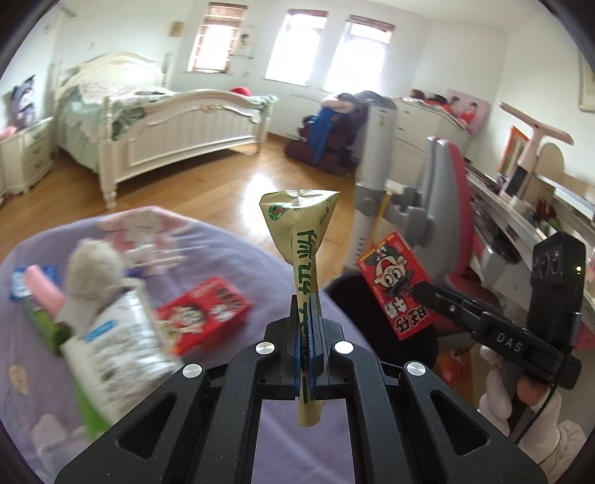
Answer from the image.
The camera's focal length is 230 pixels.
Query: Point (192, 370) and point (375, 66): which is further from the camera?
Result: point (375, 66)
Query: Is there a beige-green sachet in view?
Result: yep
